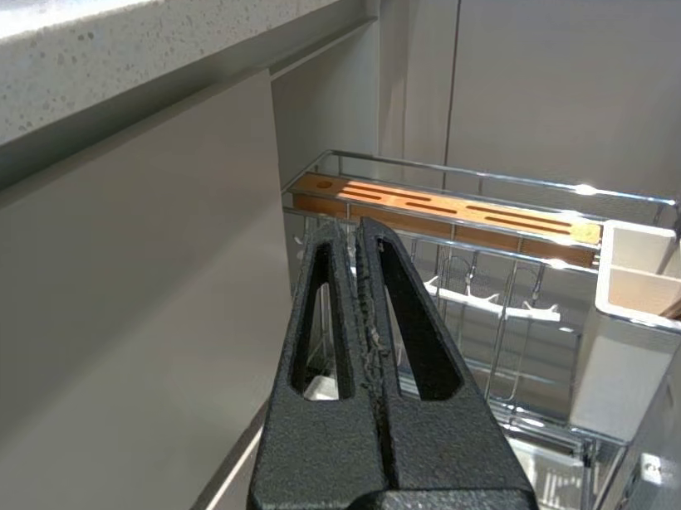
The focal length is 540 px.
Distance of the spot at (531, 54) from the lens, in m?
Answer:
It's roughly 0.693 meters from the lens.
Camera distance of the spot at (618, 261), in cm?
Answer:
58.9 centimeters, roughly.
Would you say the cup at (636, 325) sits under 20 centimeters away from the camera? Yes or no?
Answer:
No.
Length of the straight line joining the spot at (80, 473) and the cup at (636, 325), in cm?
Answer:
~44.7 centimeters
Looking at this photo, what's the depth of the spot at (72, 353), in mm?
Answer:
Approximately 307 millimeters.
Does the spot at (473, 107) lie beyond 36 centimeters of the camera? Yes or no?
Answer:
Yes.
